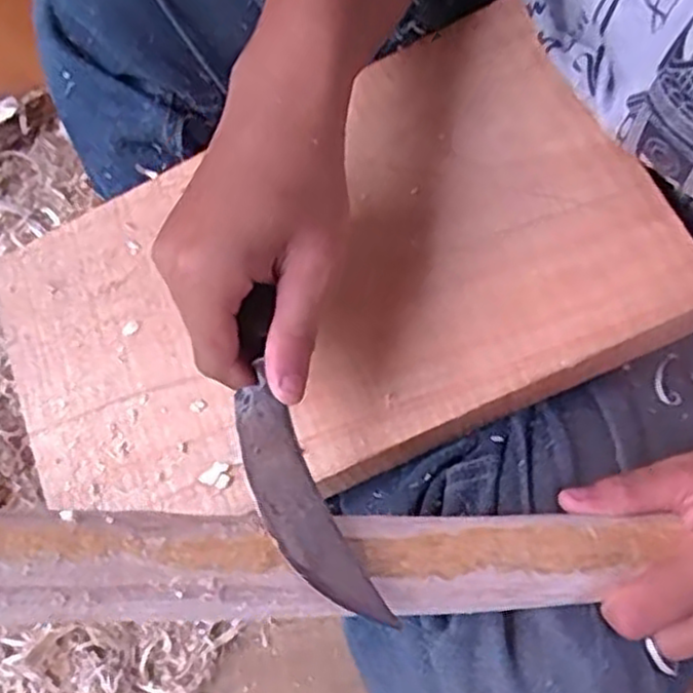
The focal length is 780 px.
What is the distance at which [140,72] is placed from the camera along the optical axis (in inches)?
16.96

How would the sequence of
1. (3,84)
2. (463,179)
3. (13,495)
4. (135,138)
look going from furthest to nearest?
1. (3,84)
2. (13,495)
3. (135,138)
4. (463,179)

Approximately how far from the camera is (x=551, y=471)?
340mm

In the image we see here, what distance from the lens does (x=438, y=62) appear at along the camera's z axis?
1.397ft

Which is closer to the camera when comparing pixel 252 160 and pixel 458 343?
pixel 252 160

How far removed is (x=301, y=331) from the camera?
304mm

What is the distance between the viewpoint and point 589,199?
36.9 cm

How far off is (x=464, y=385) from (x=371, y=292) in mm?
65

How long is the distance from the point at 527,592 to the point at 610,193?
0.618 ft

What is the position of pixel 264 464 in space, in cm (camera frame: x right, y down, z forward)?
(-3.1, 4.5, 29.1)

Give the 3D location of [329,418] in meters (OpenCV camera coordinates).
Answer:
(-0.008, 0.034, 0.357)

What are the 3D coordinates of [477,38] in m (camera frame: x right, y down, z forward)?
(0.069, -0.162, 0.424)

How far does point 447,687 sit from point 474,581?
0.047 m

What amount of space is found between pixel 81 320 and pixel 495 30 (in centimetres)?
26.6

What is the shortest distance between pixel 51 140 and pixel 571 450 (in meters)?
0.487

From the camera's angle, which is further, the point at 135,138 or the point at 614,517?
the point at 135,138

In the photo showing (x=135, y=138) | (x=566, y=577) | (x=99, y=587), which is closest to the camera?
(x=99, y=587)

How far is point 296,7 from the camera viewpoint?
1.117 ft

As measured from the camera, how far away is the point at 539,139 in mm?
386

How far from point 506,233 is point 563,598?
167 mm

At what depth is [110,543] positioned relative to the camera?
254 mm

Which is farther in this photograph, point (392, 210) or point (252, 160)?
point (392, 210)

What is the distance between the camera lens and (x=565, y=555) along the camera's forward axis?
309mm
